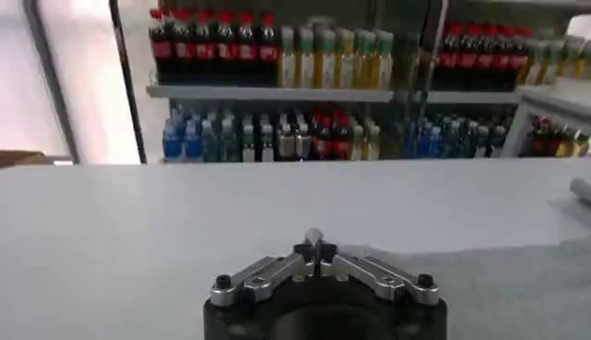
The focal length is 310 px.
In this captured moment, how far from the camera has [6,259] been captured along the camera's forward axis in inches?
8.92

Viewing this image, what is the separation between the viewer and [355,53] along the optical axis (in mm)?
1099

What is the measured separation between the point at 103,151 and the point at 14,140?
0.454m

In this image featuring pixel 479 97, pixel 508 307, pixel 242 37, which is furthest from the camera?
pixel 479 97

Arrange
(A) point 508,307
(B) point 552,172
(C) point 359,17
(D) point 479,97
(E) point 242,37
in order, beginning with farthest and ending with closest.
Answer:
(C) point 359,17 > (D) point 479,97 > (E) point 242,37 > (B) point 552,172 > (A) point 508,307

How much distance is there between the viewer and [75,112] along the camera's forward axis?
5.447 feet

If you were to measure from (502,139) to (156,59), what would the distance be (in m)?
1.396

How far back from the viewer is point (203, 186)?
33.4 centimetres

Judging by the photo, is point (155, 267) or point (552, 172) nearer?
point (155, 267)

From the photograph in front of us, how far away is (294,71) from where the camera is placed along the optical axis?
3.564ft

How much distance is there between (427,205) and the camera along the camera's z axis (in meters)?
0.321

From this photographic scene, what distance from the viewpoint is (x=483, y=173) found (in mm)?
398

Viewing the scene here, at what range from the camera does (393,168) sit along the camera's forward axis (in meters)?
0.395

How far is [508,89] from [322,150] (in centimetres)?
79.1

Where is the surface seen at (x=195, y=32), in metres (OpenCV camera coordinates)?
(-0.334, -0.465, 1.002)

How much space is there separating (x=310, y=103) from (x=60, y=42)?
51.38 inches

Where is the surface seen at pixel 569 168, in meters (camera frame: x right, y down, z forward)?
(0.383, -0.007, 0.423)

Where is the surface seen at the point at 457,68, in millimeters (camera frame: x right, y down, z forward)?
(622, -404, 1167)

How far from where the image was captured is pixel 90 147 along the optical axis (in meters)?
1.759

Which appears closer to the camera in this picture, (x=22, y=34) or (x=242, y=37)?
(x=242, y=37)

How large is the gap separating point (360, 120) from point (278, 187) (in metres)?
1.076

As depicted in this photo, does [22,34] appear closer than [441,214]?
No

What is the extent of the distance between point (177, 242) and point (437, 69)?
47.42 inches
